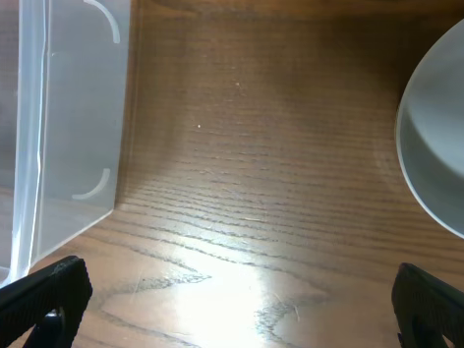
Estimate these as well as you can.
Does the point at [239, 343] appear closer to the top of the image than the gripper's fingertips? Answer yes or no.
no
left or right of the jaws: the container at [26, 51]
left
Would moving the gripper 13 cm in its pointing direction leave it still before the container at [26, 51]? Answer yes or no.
no
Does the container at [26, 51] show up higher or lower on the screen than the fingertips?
higher
